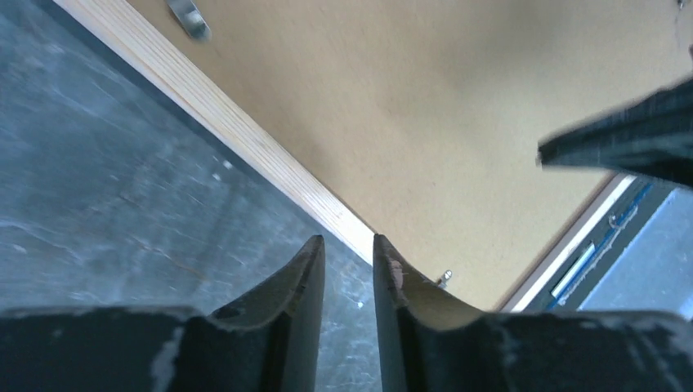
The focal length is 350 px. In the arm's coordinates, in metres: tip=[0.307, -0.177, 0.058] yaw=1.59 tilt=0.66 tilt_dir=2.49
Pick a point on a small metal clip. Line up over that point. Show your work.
Small metal clip: at (191, 24)
Where the gripper would land: (316, 210)
Gap right in the image ≈ -0.045 m
Gap up in the image ≈ 0.085 m
Image right, in the arm's axes = (cos(yaw), sin(yaw)) = (cos(1.59), sin(1.59)) = (-0.019, 1.000)
Image up, in the arm's axes = (-sin(yaw), cos(yaw)) = (-1.000, -0.019)
Move = gap right · image right + gap up · image up = -0.045 · (-0.019, 1.000) + 0.085 · (-1.000, -0.019) = (-0.084, -0.047) m
New position = tip + move = (0.307, -0.177) + (-0.084, -0.047) = (0.223, -0.224) m
Distance to move = √((-0.084)² + (-0.047)²) = 0.096 m
Lined up before moving (within 0.02 m)? 0.096 ≥ 0.02, so no
